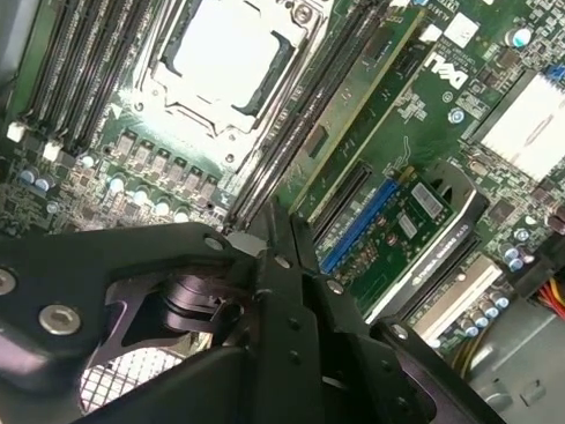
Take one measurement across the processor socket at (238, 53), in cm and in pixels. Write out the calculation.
Real span ≈ 7.5 cm
Edges: (164, 12), (296, 85)
Span in pixels = √((296 - 164)² + (85 - 12)²) = 151 px
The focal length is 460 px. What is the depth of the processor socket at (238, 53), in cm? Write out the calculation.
Distance from the camera = focal length · real span / span in pixels = 460 · 7.5 / 151 = 22.8 cm
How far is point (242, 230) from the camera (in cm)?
27.6
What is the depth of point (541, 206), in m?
0.268
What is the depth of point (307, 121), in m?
0.247
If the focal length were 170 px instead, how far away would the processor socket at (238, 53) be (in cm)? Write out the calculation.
Distance from the camera = focal length · real span / span in pixels = 170 · 7.5 / 151 = 8.4 cm
